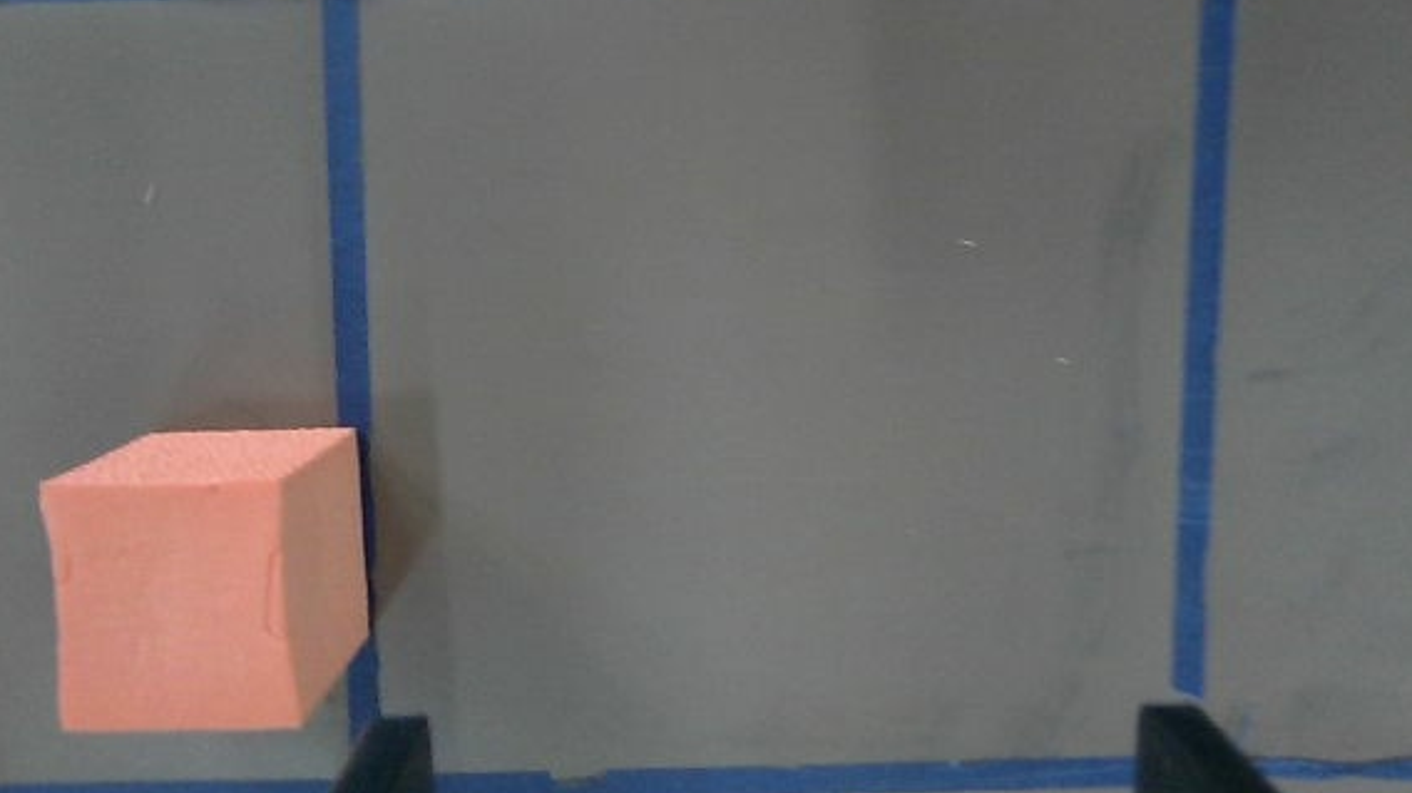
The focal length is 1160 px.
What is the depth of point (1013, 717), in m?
0.34
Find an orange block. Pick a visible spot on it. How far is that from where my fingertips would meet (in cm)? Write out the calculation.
Where the fingertips would meet: at (777, 738), depth: about 16.0 cm
Orange block: at (205, 575), depth: about 27.4 cm
Ahead = object depth - fingertip depth = 27.4 - 16.0 = 11.4 cm
Right of the fingertips: about -12.7 cm
Down from the fingertips: about 0.2 cm
Straight-line distance = sqrt(ahead^2 + right^2 + down^2) = sqrt(11.4^2 + (-12.7)^2 + 0.2^2) = 17.1 cm
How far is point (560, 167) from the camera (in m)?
0.32
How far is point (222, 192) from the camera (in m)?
0.32
